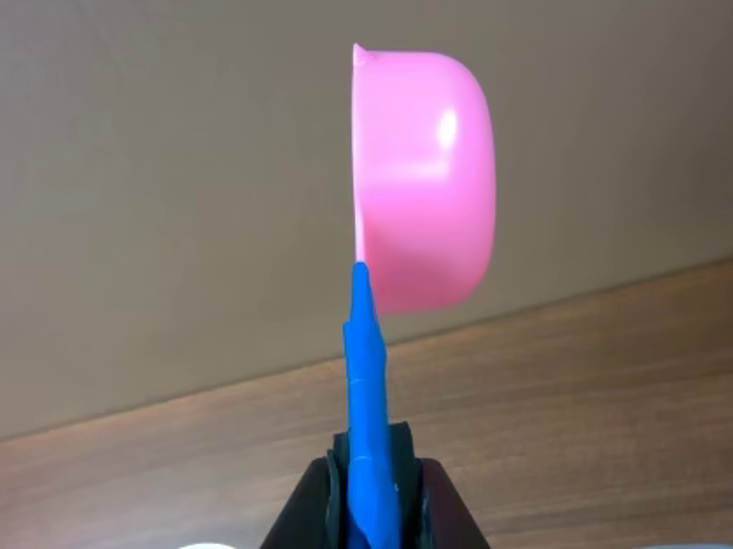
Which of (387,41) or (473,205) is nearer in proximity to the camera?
(473,205)

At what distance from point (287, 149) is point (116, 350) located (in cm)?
34.8

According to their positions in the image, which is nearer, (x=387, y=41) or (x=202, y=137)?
(x=387, y=41)

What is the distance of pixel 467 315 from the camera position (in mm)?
640

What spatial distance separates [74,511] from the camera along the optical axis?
25.99 inches

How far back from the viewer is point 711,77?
45.1 cm

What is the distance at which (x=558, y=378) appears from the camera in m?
0.56

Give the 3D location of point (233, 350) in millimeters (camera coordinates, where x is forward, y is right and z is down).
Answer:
(673, -157, 90)

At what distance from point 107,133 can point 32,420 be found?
0.48 meters

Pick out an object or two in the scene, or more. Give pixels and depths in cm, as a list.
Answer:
- pink scoop (429, 186): 13.2 cm

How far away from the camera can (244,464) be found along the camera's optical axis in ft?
2.04

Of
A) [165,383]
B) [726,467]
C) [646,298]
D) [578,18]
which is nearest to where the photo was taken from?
[578,18]

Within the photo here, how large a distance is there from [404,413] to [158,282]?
0.29m

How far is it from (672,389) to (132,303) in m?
0.55

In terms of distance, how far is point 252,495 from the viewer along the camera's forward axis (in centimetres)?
59.0

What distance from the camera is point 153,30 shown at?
424mm

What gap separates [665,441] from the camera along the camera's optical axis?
19.02 inches

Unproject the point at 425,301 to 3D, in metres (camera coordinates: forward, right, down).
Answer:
(0.147, 0.015, 0.007)
